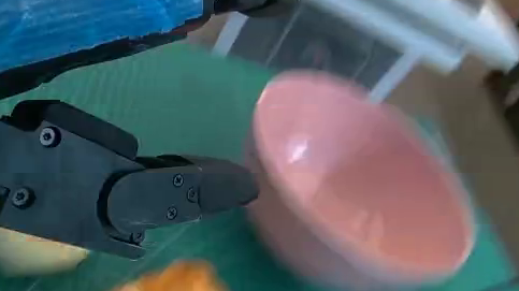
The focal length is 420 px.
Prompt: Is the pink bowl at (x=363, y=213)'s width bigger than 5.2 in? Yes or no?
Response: Yes

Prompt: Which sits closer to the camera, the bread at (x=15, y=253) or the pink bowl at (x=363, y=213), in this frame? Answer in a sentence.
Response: Measured from the camera, the closer of the bread at (x=15, y=253) and the pink bowl at (x=363, y=213) is the bread.

